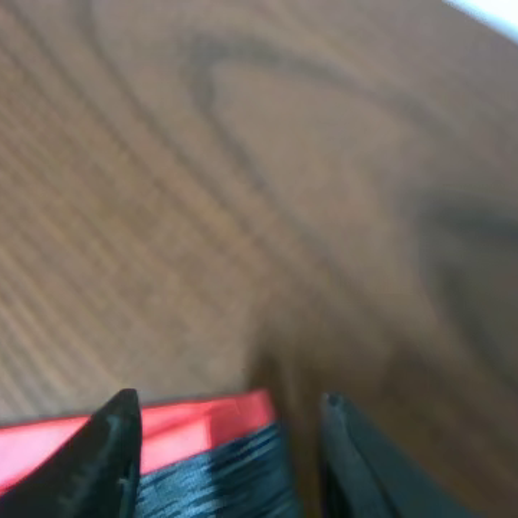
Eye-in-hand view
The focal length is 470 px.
1. What is the distance between the camera and the black fabric located at (229, 482)? Report lengths in centimeters. No need to be exact.
14
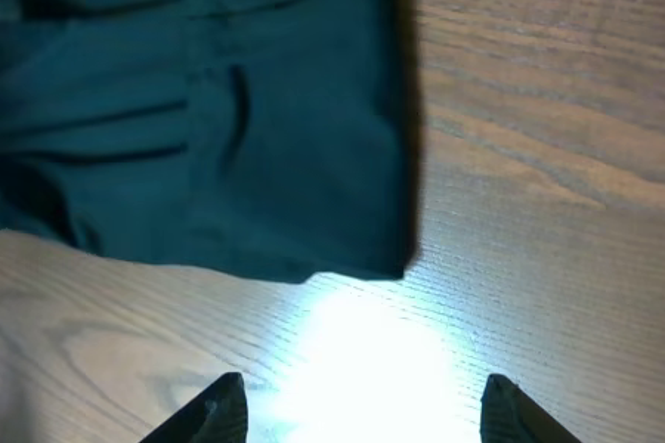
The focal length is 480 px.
2. What is the distance between the camera and the black fabric located at (160, 123)? Report lengths in centimeters. No need to be exact.
33
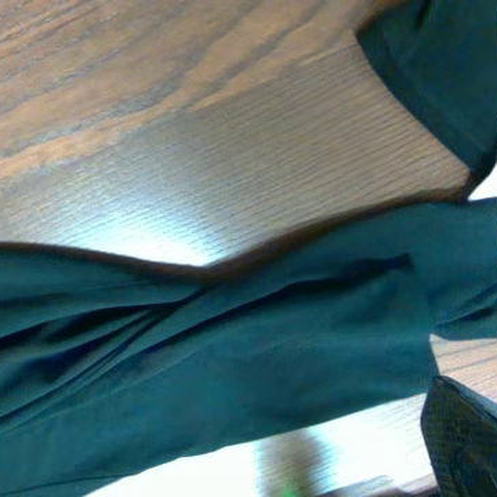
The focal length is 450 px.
3. What is the distance between the camera and the black fabric located at (147, 366)? Report lengths in centimeters. No need to be exact.
33
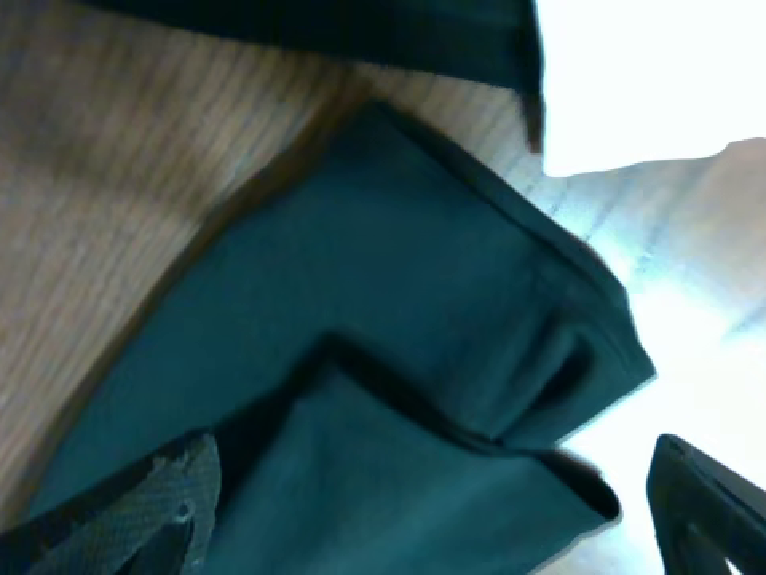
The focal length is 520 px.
4. What is the distance between the camera and the black fabric located at (394, 476)? Report lengths in centimeters. No need to be exact.
17
